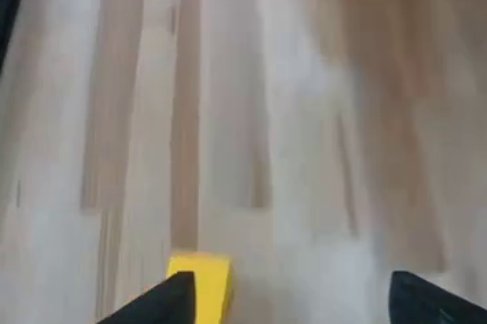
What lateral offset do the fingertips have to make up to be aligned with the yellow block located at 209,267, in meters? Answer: 0.03 left
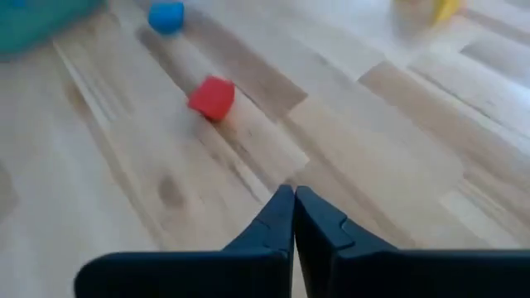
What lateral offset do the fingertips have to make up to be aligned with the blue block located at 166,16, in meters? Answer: 0.13 left
